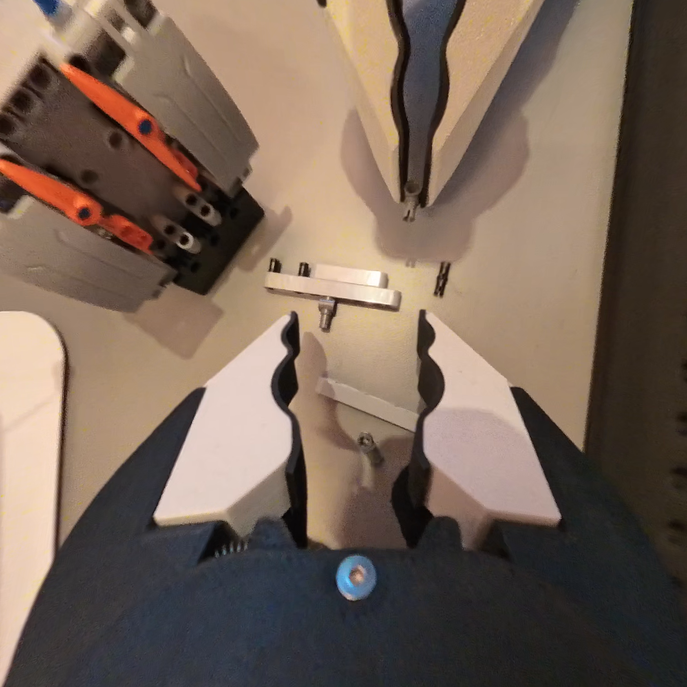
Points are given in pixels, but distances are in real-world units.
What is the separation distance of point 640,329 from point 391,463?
0.416 ft

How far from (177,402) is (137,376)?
0.090 feet

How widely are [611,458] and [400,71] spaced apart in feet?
0.565

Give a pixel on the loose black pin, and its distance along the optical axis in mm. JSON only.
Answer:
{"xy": [442, 279], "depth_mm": 161}

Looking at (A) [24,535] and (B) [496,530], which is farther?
(A) [24,535]

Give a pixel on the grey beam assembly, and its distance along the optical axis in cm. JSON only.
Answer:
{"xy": [332, 288], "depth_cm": 16.8}

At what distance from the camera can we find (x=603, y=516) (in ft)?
0.190

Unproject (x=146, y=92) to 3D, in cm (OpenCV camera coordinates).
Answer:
(-5.9, -7.5, 10.3)

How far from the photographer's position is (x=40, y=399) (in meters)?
0.190

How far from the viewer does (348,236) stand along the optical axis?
17.5 cm

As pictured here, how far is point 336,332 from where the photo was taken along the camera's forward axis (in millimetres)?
172

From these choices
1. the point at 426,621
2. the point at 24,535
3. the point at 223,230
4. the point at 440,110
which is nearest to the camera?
the point at 426,621

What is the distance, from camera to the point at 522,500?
0.061 m

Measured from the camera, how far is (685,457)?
12.6cm

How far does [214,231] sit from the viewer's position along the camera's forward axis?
160mm

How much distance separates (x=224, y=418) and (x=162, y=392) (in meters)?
0.123

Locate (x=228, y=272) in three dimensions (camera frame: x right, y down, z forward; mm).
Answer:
(-63, -39, 184)

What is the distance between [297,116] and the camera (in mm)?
184

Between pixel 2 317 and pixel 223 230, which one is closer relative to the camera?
pixel 223 230
